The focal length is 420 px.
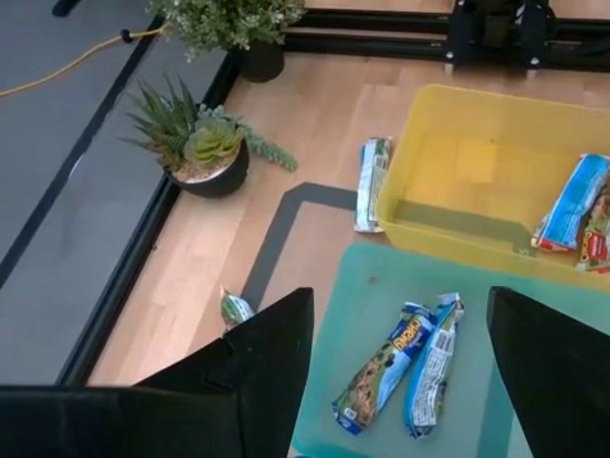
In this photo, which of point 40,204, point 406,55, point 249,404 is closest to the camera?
point 249,404

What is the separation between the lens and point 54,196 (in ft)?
6.447

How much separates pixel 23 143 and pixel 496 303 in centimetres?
258.0

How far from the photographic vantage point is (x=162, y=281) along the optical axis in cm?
51.1

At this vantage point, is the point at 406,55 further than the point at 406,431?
Yes

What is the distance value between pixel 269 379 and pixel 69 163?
2268 millimetres

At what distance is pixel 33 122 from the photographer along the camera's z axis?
226.1cm

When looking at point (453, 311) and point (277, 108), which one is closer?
point (453, 311)

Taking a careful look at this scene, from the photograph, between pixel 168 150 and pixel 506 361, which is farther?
pixel 168 150

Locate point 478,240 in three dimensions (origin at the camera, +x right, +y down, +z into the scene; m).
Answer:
(0.189, 0.012, 0.432)

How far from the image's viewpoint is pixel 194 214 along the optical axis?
0.546m

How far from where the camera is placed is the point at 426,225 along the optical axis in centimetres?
45.8

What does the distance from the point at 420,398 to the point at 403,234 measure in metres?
0.152

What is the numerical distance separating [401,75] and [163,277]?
0.413 metres

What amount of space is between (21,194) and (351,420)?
215.1cm

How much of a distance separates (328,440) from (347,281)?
15.2cm

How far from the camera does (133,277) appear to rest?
1.703ft

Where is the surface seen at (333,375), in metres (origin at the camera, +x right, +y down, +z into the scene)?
(0.029, 0.143, 0.404)

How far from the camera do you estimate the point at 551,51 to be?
0.505 metres

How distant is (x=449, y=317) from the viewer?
373 millimetres

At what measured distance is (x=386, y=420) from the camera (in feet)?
1.226

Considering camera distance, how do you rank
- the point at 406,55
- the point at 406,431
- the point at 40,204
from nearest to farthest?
the point at 406,431 < the point at 406,55 < the point at 40,204

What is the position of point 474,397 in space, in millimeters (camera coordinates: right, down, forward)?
(156, 155, 364)
